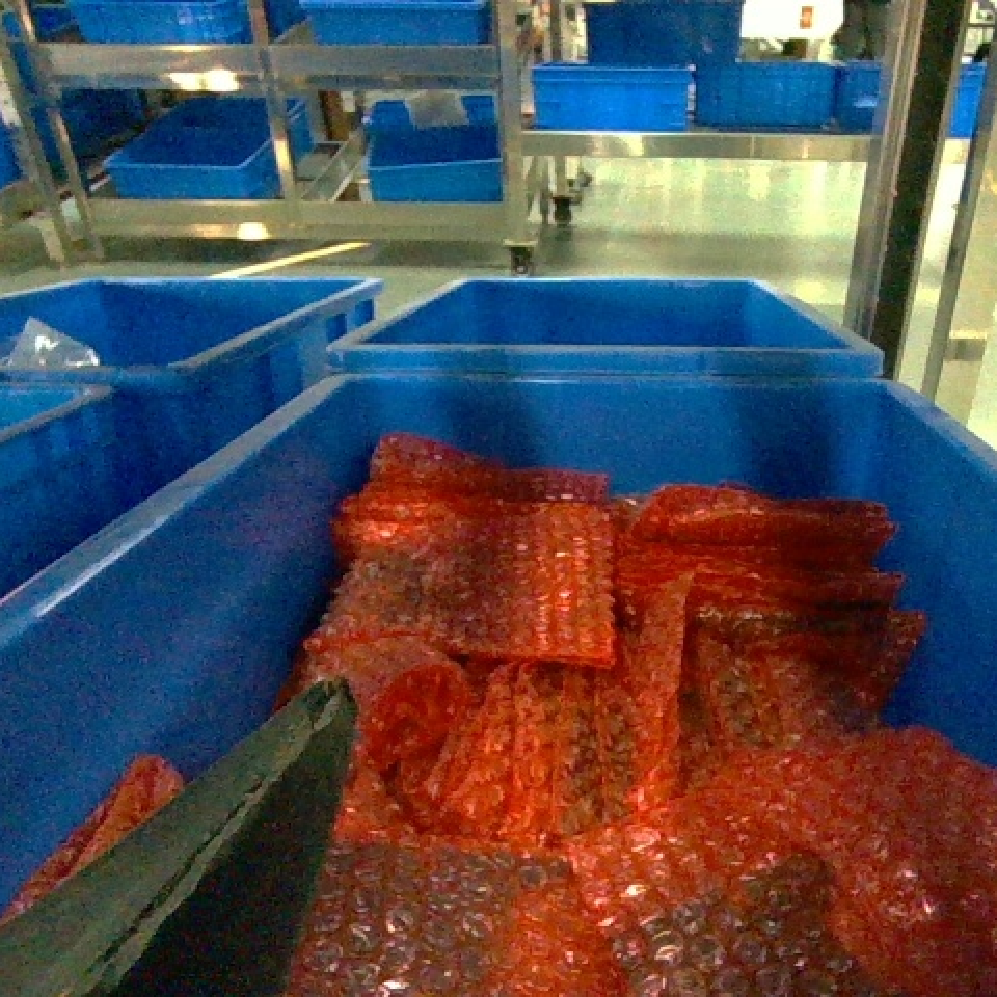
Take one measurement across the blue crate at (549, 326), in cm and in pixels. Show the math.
Physical size ~ 34.8 cm
Opposite edges: (370, 325), (838, 329)
Size in the image = sqrt((838 - 370)**2 + (329 - 325)**2) = 468 px
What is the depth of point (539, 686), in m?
0.347
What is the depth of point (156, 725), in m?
0.285
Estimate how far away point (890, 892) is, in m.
0.225
